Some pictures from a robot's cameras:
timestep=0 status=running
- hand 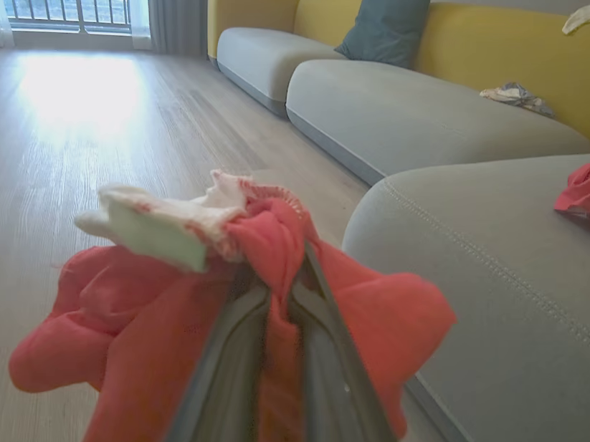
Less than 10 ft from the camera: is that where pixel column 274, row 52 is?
Yes
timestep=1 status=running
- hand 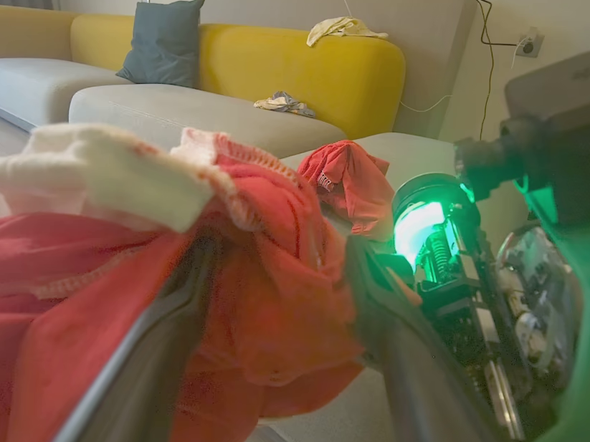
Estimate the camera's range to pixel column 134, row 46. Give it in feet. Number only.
5.8
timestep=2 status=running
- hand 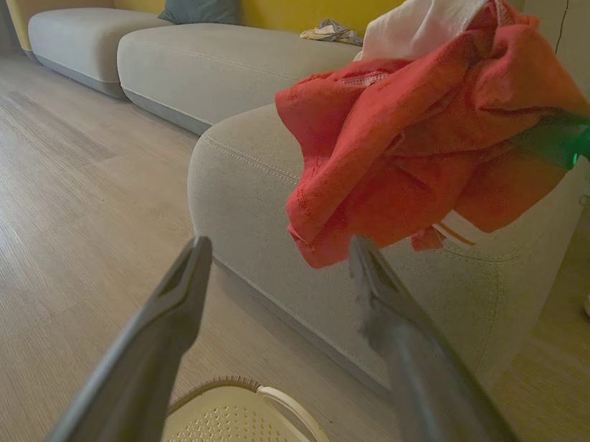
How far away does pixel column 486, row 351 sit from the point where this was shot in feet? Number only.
1.3
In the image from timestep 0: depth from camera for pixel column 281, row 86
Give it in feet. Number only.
5.8
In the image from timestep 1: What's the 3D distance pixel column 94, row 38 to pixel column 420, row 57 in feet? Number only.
6.7
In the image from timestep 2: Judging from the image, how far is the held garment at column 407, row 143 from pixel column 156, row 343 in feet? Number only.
0.6
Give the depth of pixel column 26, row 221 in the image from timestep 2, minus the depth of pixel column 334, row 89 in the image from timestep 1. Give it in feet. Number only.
-1.5
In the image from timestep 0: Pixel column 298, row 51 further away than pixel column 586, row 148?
Yes
